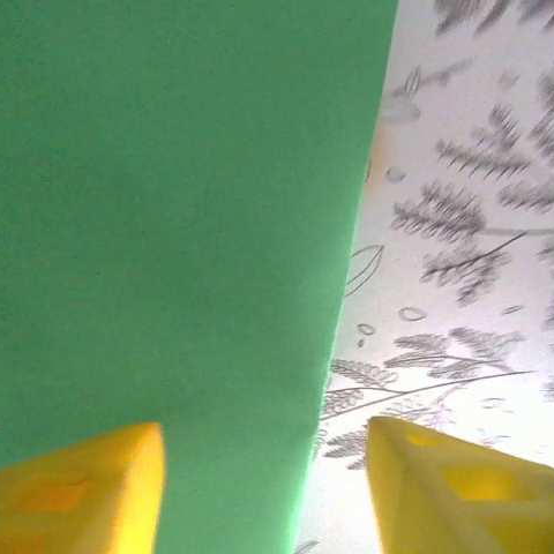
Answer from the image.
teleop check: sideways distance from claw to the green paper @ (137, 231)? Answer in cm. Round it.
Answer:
3 cm to the left to line up with the green paper @ (137, 231).
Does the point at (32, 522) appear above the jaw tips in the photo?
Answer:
No.
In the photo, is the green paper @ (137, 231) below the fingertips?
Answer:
No.
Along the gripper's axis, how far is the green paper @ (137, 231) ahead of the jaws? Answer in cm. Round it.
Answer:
3 cm along the approach axis.
